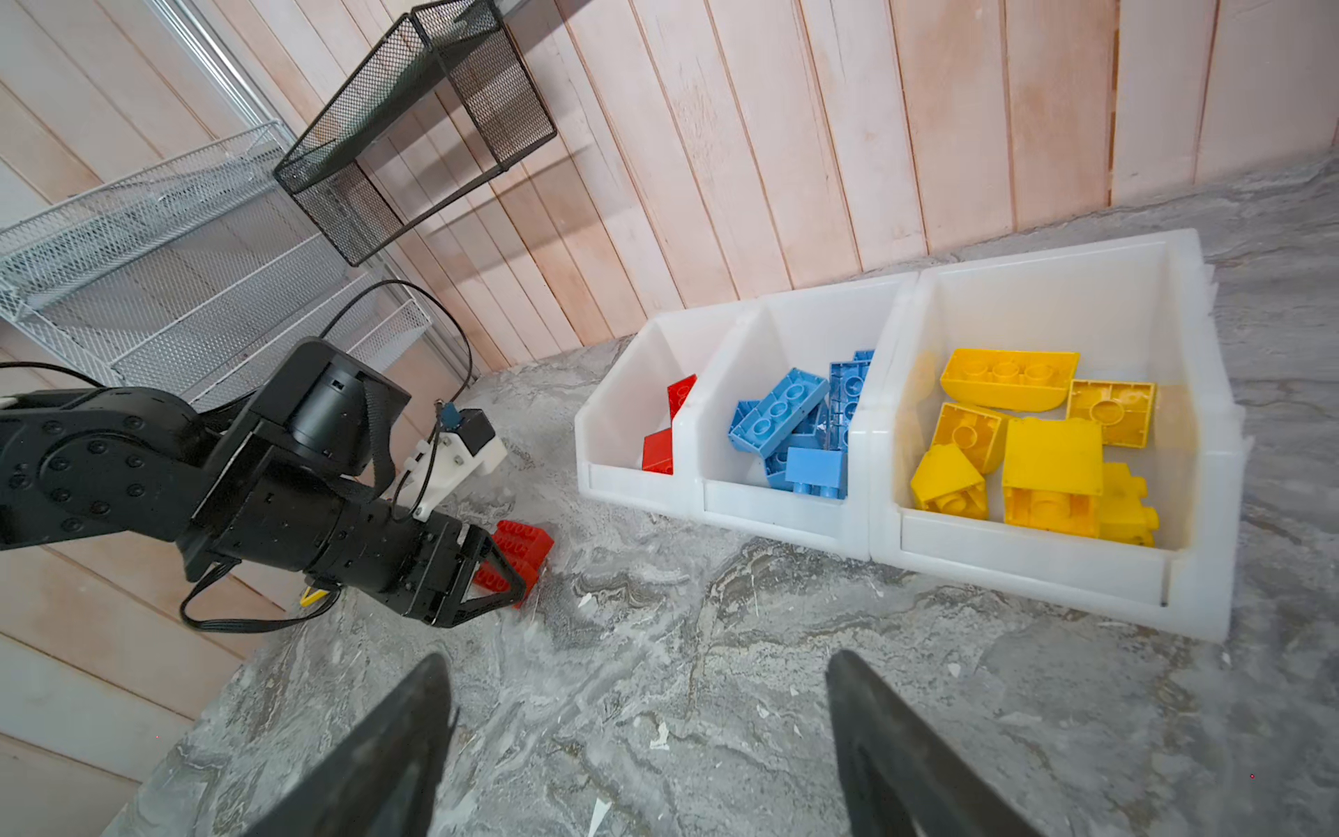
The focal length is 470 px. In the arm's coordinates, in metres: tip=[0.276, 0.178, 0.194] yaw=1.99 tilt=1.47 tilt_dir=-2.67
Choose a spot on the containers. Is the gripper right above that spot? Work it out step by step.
Containers: at (796, 517)
Where the gripper would land: below the image
Offset right in the image ≈ 0.034 m
Offset up in the image ≈ 0.145 m
Image right, in the arm's axes = (cos(yaw), sin(yaw)) = (cos(1.99), sin(1.99)) = (-0.407, 0.913)
Image up, in the arm's axes = (-sin(yaw), cos(yaw)) = (-0.913, -0.407)
Move = offset right * image right + offset up * image up = 0.034 * (-0.407, 0.913) + 0.145 * (-0.913, -0.407) = (-0.146, -0.028) m
Target = tip + move = (0.276, 0.178) + (-0.146, -0.028) = (0.130, 0.150) m
Length of the move = sqrt((-0.146)^2 + (-0.028)^2) = 0.149 m
Lined up (within 0.02 m)? 0.149 >= 0.02, so no
